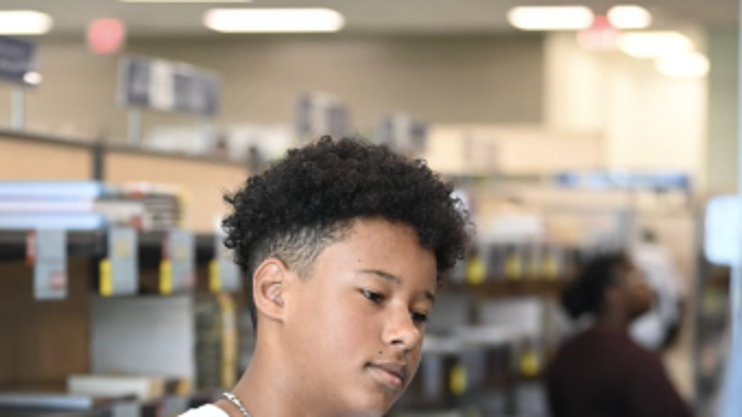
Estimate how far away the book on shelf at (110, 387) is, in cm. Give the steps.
Edge pixels: (67, 385), (164, 388)
True span ≈ 23.3 cm
Span in the image = sqrt((164 - 67)^2 + (388 - 385)^2) = 97 px
Focal length ≈ 1680 px
Distance from the camera = focal length * true span / span in the image = 1680 * 23.3 / 97 = 403.5 cm
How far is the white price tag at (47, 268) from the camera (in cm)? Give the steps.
Edge pixels: (47, 229), (48, 299)
True span ≈ 14.8 cm
Span in the image = sqrt((48 - 47)^2 + (299 - 229)^2) = 70 px
Distance from the camera = focal length * true span / span in the image = 1680 * 14.8 / 70 = 355.2 cm
